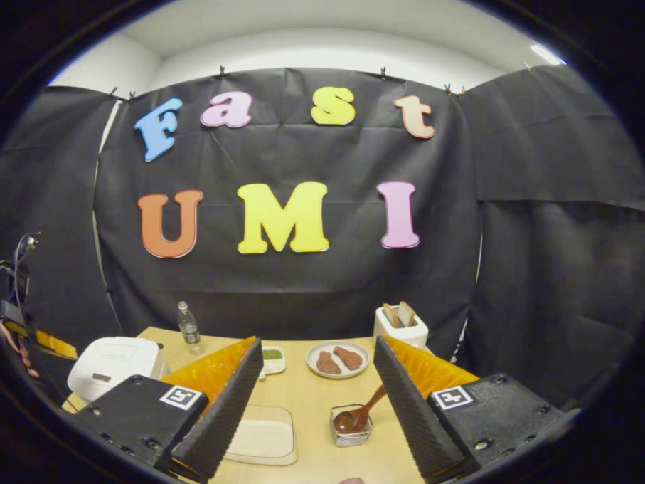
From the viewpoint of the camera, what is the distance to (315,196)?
905 millimetres

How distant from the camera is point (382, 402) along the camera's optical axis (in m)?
0.441

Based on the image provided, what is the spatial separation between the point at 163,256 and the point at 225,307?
0.361 metres

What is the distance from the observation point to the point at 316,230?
90.3 centimetres

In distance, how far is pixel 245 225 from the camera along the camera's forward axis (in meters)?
0.863

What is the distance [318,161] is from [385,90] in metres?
0.655

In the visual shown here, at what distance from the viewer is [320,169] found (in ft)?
2.983

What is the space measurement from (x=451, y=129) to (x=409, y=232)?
74.0cm

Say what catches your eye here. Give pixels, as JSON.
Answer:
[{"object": "rice box", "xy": [262, 435]}, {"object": "cooker", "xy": [109, 362]}, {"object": "holder", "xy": [350, 426]}]

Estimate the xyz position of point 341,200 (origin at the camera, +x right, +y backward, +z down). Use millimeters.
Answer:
(78, -916, -192)

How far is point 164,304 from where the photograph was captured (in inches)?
31.20

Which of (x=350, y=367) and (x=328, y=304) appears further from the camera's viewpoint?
(x=328, y=304)

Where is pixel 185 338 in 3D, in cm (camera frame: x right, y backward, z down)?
(-46.4, -60.5, 36.5)

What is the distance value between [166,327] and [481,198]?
169.1 centimetres

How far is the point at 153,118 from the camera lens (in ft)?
2.182

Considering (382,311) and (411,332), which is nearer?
(411,332)

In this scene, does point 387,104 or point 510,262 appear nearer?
point 510,262

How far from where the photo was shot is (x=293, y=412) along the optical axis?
1.364 ft
